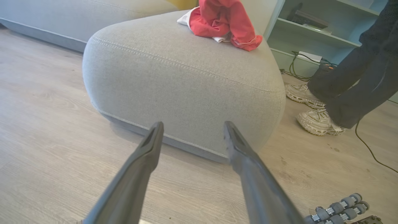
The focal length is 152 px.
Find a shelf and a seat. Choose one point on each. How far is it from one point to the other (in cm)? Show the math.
Shelf: pixel (313, 33), depth ~ 144.9 cm
Seat: pixel (186, 78), depth ~ 36.6 cm
Gap in the image plane ~ 133.5 cm
Depth gap = 144.9 - 36.6 = 108.3 cm
Straight-line distance = sqrt(gap in the image plane**2 + depth gap**2) = sqrt(133.5**2 + 108.3**2) = 171.9 cm
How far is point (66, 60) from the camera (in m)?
0.91
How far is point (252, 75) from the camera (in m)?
0.36
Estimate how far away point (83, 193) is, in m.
0.41
